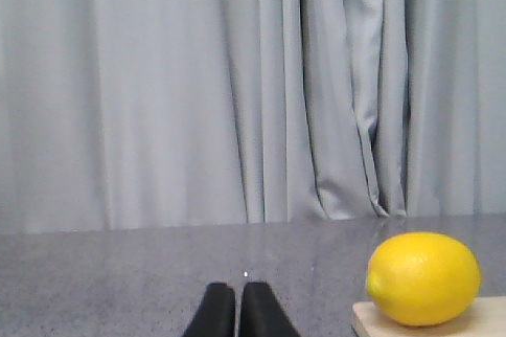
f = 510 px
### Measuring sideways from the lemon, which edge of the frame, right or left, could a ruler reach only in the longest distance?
left

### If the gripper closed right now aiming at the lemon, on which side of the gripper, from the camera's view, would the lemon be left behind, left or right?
right

